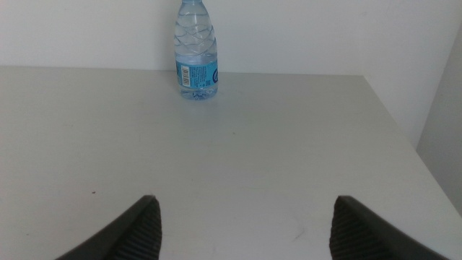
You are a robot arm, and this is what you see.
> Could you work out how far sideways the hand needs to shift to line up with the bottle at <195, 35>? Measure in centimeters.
6.0 cm to the left to line up with the bottle at <195, 35>.
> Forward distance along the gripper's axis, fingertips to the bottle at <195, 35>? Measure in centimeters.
Estimated 40.3 cm.
